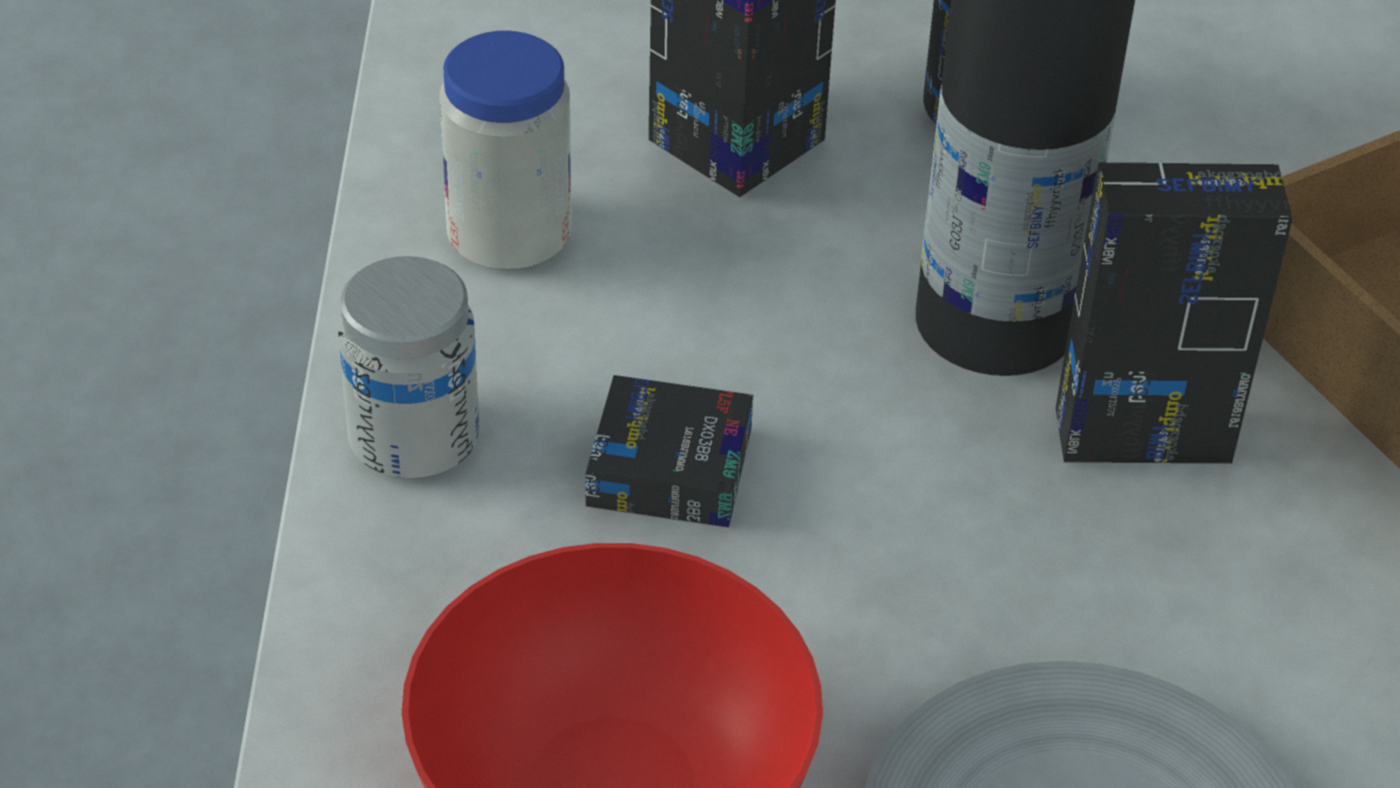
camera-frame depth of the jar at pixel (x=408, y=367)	1.27m
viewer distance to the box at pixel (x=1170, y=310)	1.27m
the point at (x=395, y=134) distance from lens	1.52m
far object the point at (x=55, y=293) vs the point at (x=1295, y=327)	the point at (x=55, y=293)
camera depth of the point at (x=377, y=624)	1.26m
